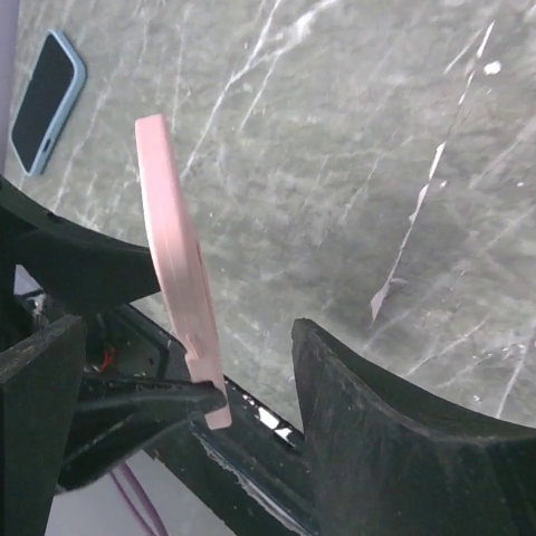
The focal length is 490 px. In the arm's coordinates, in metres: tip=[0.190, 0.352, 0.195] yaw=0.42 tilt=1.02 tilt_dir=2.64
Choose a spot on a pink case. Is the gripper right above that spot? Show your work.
Pink case: at (171, 235)
Where the gripper would land: (420, 269)
Offset right in the image ≈ -0.005 m
Offset up in the image ≈ 0.028 m
Image right, in the arm's axes = (cos(yaw), sin(yaw)) = (cos(0.42), sin(0.42)) = (0.913, 0.408)
Image up, in the arm's axes = (-sin(yaw), cos(yaw)) = (-0.408, 0.913)
Move = offset right * image right + offset up * image up = -0.005 * (0.913, 0.408) + 0.028 * (-0.408, 0.913) = (-0.016, 0.024) m
New position = tip + move = (0.190, 0.352) + (-0.016, 0.024) = (0.174, 0.376) m
Length of the move = sqrt((-0.016)^2 + 0.024^2) = 0.029 m
Lined up (within 0.02 m)? 0.029 >= 0.02, so no
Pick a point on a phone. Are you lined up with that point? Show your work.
Phone: at (56, 83)
Where the gripper would land: (420, 269)
Offset right in the image ≈ -0.362 m
Offset up in the image ≈ 0.160 m
Image right, in the arm's axes = (cos(yaw), sin(yaw)) = (cos(0.42), sin(0.42)) = (0.913, 0.408)
Image up, in the arm's axes = (-sin(yaw), cos(yaw)) = (-0.408, 0.913)
Move = offset right * image right + offset up * image up = -0.362 * (0.913, 0.408) + 0.160 * (-0.408, 0.913) = (-0.396, -0.002) m
New position = tip + move = (0.190, 0.352) + (-0.396, -0.002) = (-0.206, 0.350) m
Length of the move = sqrt((-0.396)^2 + (-0.002)^2) = 0.396 m
Lined up (within 0.02 m)? 0.396 >= 0.02, so no
